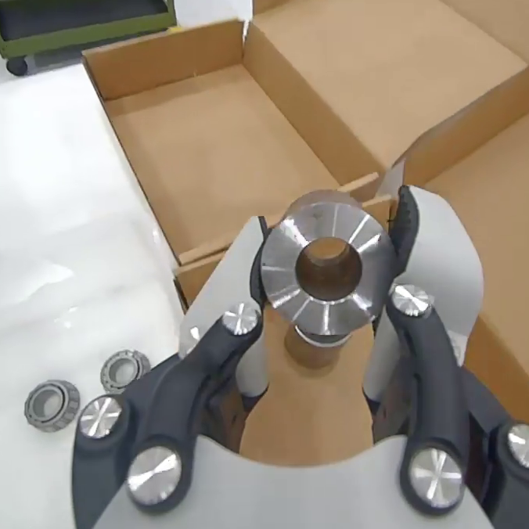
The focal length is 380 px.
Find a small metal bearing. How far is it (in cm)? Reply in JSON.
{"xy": [52, 405], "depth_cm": 28.7}
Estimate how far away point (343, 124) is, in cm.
39.9
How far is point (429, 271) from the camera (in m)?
0.096
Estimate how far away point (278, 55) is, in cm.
46.2
